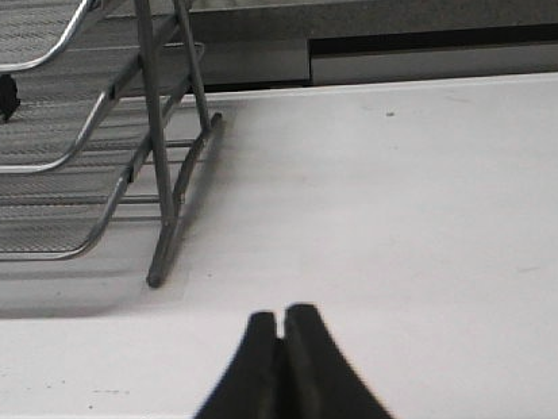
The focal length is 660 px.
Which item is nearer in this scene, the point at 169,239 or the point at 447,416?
the point at 447,416

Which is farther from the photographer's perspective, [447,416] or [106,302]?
[106,302]

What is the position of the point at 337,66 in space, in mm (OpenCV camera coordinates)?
(65, -160, 741)

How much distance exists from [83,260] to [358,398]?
0.43 meters

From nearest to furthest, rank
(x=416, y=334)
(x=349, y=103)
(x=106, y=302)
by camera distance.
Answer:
(x=416, y=334) → (x=106, y=302) → (x=349, y=103)

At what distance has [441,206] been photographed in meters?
0.51

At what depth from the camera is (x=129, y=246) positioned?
494 millimetres

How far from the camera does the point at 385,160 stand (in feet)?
1.90

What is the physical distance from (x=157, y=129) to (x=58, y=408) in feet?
0.66

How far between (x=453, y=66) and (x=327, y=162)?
0.24m

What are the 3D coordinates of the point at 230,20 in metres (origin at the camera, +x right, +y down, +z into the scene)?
(-0.053, -0.205, 0.714)

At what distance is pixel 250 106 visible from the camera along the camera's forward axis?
2.317 feet

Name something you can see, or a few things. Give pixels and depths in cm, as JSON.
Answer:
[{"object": "rack", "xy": [12, 19], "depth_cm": 46.7}]

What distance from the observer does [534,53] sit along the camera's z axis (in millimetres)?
714

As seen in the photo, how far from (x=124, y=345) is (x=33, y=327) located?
0.217 ft

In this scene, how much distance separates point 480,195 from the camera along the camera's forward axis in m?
0.52

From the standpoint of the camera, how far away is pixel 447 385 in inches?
14.01

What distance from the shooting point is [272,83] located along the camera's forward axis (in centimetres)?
75.0
